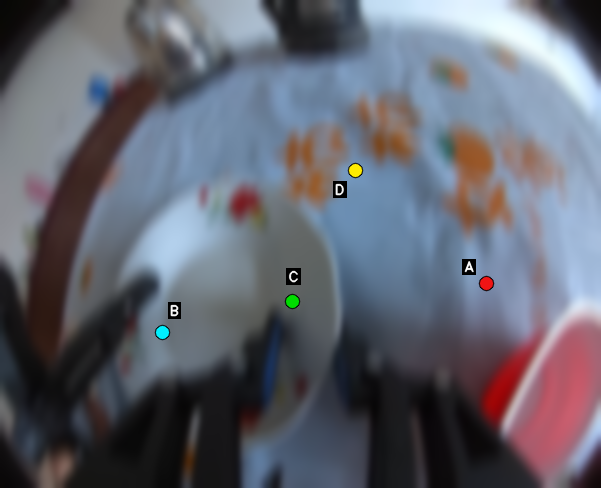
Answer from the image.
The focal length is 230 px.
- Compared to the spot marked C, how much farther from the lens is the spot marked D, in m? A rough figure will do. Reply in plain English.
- The extra depth of the spot marked D over the spot marked C is 0.03 m.
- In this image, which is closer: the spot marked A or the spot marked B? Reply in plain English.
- Of the two, the spot marked A and the spot marked B, the one nearest the camera is the spot marked A.
